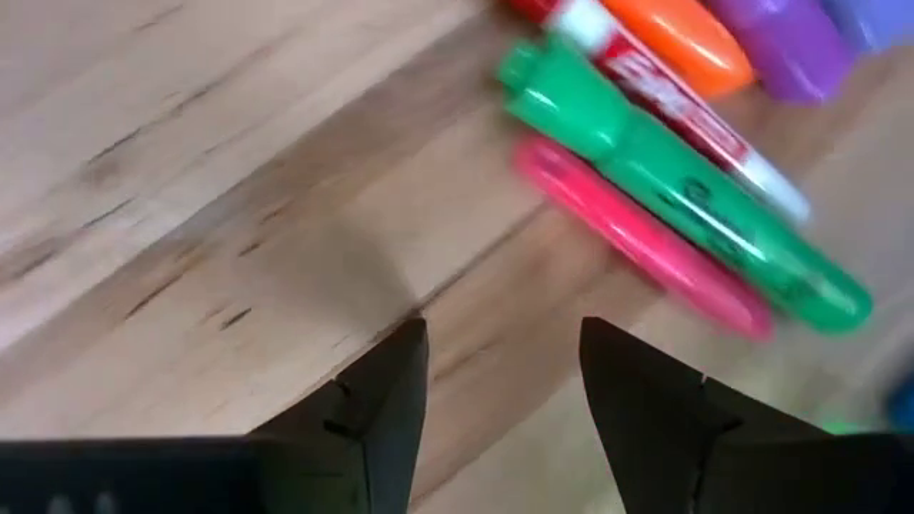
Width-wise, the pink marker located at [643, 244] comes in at 1.1 centimetres.
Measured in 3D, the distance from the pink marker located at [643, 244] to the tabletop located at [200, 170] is 9.7 centimetres.
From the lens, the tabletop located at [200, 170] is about 8.8 centimetres away.
